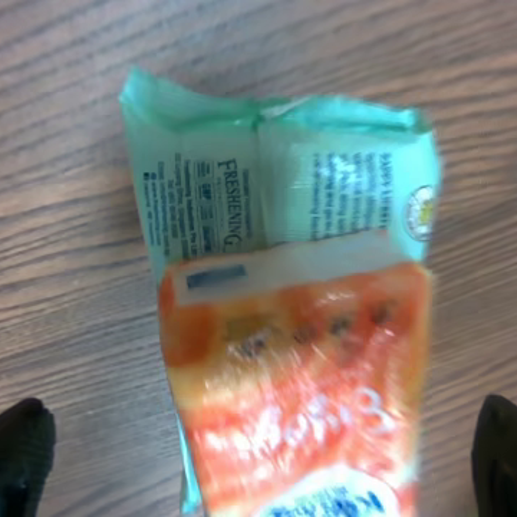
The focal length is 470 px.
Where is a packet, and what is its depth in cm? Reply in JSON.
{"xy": [295, 318], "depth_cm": 8.7}
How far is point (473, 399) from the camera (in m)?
0.269
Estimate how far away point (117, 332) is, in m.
0.228
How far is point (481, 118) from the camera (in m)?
0.217
